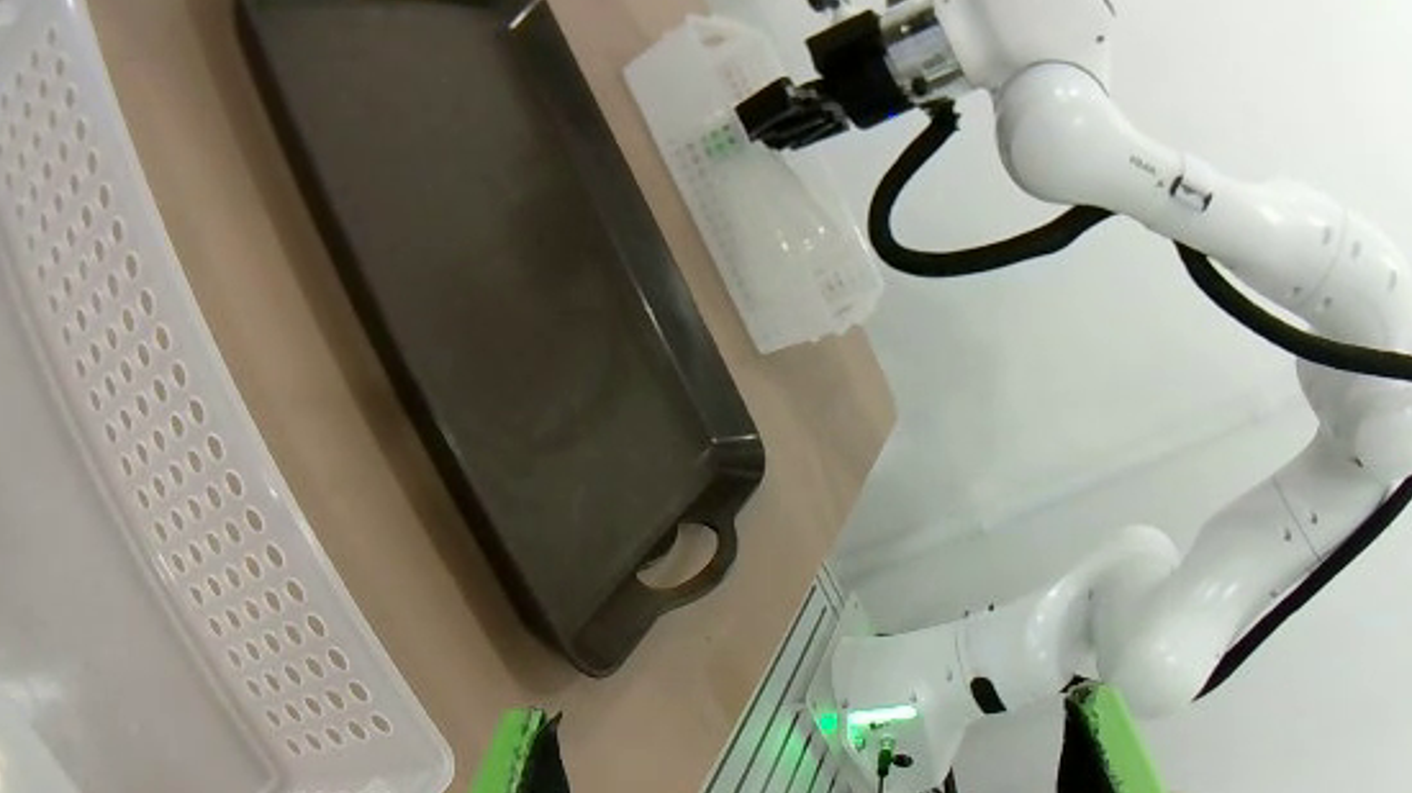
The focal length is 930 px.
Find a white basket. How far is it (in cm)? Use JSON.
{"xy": [799, 270], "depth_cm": 74.2}
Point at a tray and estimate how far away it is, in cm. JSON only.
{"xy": [519, 296], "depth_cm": 50.1}
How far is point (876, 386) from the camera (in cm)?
104.5
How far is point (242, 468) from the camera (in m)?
0.24
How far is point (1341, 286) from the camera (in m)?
0.60
